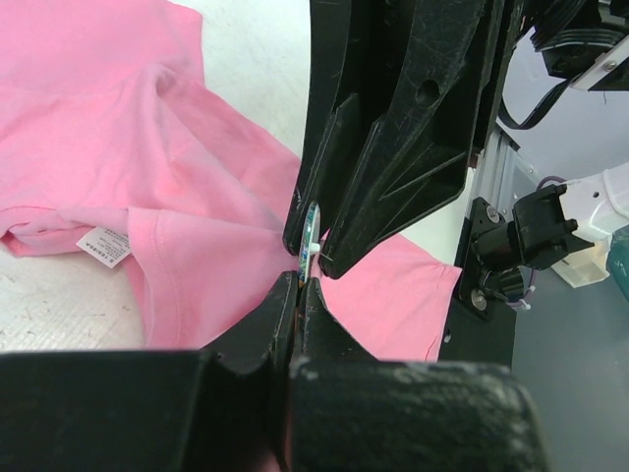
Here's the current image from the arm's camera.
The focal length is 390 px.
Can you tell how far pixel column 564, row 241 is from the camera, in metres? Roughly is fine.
0.44 metres.

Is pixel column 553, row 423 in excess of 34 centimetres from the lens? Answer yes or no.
Yes.

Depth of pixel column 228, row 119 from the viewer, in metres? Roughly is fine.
0.42 metres.

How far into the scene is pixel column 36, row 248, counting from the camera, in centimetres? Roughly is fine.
29 centimetres.

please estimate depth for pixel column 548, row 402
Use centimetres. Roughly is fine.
54 centimetres.

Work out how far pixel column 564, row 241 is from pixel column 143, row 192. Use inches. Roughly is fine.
18 inches.

